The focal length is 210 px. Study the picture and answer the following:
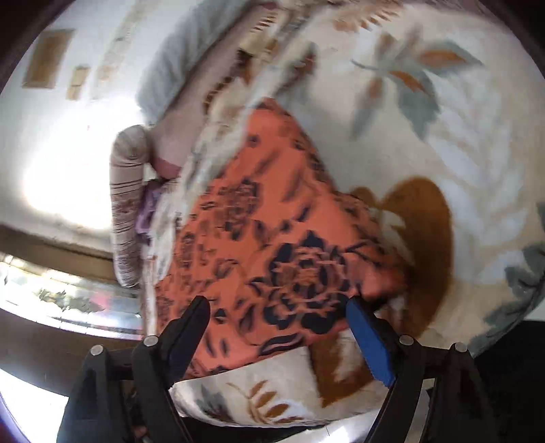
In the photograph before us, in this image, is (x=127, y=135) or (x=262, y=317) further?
(x=127, y=135)

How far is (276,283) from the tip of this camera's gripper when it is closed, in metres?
0.029

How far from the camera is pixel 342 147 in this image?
0.538 ft

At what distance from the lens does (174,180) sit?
2.225 ft

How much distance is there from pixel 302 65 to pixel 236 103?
0.226m

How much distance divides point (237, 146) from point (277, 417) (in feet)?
1.319

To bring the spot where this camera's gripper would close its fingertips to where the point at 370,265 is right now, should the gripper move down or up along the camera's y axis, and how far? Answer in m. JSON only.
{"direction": "up", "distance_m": 0.023}

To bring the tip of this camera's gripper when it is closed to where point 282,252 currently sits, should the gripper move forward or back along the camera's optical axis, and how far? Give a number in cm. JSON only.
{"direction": "forward", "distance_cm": 3.2}

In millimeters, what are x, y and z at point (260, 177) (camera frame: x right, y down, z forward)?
(-16, -65, 209)

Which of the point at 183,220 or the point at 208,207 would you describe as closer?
the point at 208,207

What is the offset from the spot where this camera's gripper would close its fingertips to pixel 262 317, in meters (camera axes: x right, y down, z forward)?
(-0.012, 0.025, 0.029)

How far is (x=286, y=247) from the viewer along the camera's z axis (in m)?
0.159

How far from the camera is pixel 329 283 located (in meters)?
0.124

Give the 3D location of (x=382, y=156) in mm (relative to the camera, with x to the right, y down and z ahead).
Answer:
(78, -62, 133)

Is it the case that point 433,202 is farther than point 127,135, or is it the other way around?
point 127,135

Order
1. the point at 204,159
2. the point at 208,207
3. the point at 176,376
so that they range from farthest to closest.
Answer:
the point at 204,159 → the point at 208,207 → the point at 176,376

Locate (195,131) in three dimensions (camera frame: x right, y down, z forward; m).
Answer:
(-0.266, -0.357, 0.581)

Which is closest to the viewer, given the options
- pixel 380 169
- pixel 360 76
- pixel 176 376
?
pixel 176 376

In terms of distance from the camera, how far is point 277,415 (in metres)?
0.159

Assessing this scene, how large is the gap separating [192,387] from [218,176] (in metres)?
0.386

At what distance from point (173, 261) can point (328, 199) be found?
394mm

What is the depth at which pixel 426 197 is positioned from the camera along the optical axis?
10.4 cm

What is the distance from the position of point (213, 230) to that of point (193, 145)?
49.2 centimetres

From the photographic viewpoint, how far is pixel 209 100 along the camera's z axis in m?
0.499

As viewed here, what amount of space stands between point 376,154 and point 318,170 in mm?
48

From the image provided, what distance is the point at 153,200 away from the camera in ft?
2.315

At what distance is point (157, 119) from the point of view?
478 mm
